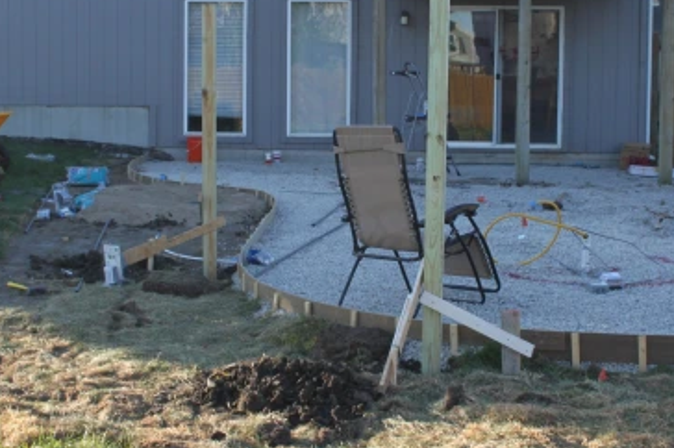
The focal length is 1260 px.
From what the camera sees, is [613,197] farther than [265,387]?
Yes

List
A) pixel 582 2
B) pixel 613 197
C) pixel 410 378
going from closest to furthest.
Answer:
pixel 410 378 < pixel 613 197 < pixel 582 2

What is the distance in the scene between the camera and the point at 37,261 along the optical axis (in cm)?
909

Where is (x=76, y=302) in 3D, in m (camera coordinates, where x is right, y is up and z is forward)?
(-1.55, -0.47, 7.60)

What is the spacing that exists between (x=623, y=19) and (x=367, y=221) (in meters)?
9.96

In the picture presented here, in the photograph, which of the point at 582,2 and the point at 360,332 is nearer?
the point at 360,332

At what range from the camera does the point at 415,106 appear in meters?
16.1

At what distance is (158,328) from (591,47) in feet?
34.3

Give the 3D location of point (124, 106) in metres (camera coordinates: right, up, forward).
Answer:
(-2.81, 1.57, 16.79)

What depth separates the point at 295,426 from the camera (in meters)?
5.06

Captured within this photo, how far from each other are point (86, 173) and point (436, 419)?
8510 mm

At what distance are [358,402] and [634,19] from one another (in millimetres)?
11895

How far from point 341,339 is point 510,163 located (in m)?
10.0

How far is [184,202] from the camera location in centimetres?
1146

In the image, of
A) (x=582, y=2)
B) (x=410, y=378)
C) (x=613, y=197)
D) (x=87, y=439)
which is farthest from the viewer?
(x=582, y=2)

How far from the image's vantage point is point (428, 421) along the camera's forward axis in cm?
519

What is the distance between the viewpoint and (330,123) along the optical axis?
1655 centimetres

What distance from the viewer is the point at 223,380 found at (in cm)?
546

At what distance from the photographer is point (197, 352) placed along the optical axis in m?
6.39

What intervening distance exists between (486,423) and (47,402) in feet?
6.08

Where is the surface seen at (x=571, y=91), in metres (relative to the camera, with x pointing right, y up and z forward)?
(3.04, 1.72, 16.18)

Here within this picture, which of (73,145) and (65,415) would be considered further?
(73,145)

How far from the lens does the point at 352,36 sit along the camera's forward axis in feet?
53.7
